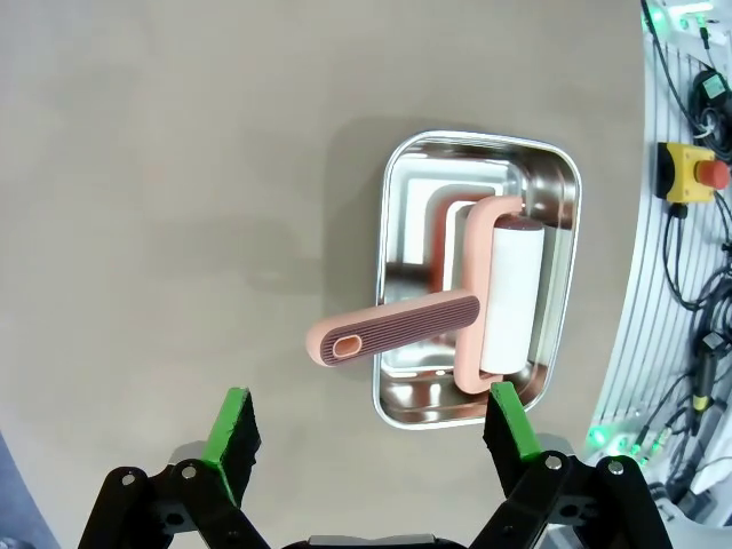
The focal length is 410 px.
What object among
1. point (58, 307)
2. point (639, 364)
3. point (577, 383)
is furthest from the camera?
point (639, 364)

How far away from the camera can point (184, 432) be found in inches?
11.64

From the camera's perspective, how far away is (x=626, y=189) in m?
0.30

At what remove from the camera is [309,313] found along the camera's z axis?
28.4 cm

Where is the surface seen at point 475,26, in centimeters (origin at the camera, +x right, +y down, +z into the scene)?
(7.7, -17.7, 24.5)

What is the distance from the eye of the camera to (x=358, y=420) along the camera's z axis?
316 millimetres

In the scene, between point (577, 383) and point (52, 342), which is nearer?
point (52, 342)

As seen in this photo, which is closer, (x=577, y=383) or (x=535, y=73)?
(x=535, y=73)

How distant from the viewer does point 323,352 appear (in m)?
0.19

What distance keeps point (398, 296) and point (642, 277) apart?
42.6 centimetres

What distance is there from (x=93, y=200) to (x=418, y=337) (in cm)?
23.0

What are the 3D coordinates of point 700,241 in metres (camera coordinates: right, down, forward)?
(0.532, -0.062, 0.504)

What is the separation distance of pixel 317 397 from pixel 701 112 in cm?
63.1

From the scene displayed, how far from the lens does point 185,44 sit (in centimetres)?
22.0

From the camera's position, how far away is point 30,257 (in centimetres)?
23.7

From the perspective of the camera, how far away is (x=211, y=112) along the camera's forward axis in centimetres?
23.6

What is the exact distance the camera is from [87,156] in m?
0.23

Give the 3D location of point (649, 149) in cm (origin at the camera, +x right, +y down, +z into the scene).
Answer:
(38.3, -17.7, 44.9)

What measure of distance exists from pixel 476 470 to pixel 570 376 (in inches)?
4.88

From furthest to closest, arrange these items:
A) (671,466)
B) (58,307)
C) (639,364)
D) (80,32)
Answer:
(671,466), (639,364), (58,307), (80,32)

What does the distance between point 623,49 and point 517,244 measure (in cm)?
21.2

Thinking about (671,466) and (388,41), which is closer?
(388,41)

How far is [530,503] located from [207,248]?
0.24 m
